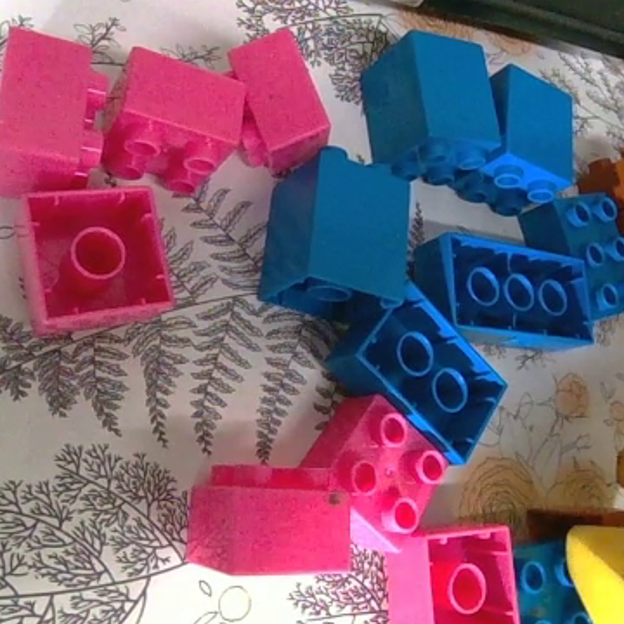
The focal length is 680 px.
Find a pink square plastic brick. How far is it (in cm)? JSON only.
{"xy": [451, 588], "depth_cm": 18.5}
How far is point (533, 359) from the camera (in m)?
0.252
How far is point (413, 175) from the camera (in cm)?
23.6
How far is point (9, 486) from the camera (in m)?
0.161
